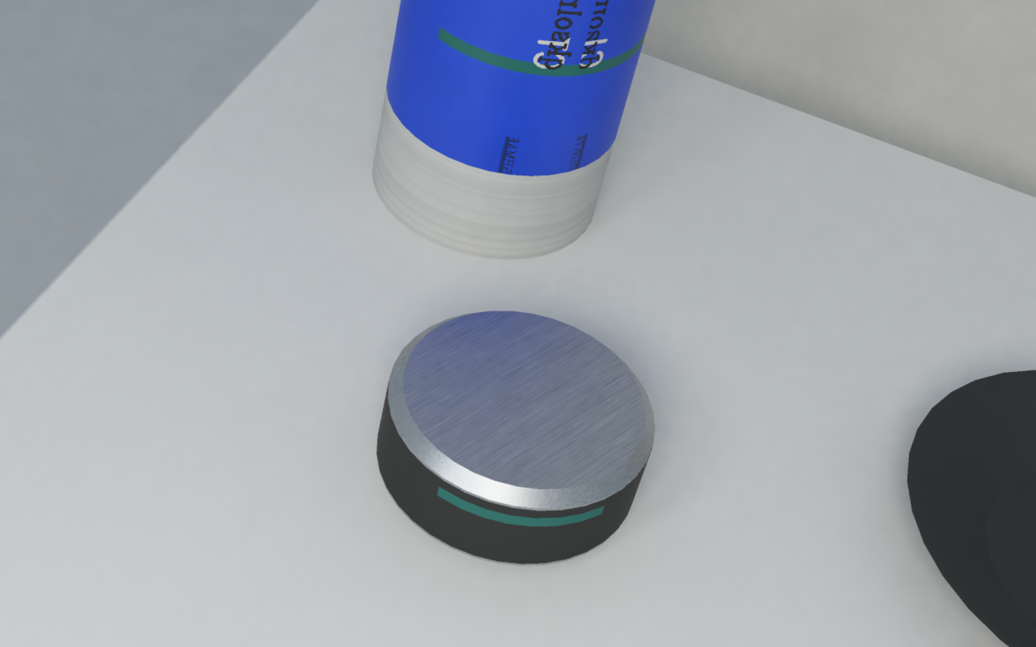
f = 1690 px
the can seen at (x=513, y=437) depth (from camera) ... 512 millimeters
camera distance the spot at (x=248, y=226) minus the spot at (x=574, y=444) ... 98 millimeters
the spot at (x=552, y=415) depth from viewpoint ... 522 millimeters
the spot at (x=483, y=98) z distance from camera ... 579 millimeters
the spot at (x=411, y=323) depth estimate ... 592 millimeters
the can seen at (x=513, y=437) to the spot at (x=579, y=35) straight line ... 142 millimeters
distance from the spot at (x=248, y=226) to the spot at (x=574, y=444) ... 167 millimeters
